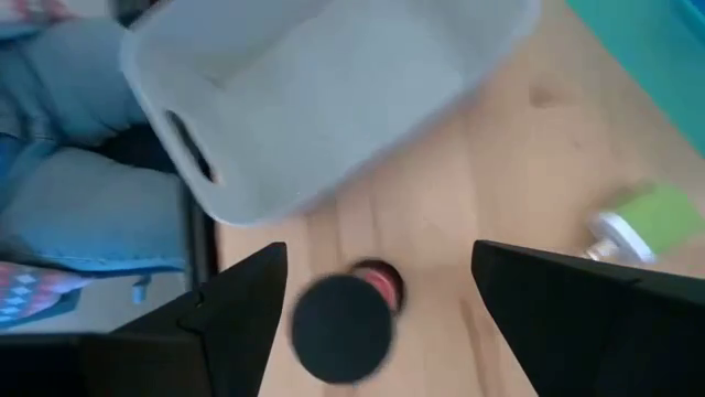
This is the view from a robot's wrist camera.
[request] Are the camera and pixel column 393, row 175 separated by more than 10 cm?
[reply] Yes
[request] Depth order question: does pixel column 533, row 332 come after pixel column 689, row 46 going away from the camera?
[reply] No
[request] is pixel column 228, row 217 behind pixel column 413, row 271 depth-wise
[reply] No
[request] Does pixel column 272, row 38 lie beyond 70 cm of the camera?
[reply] No
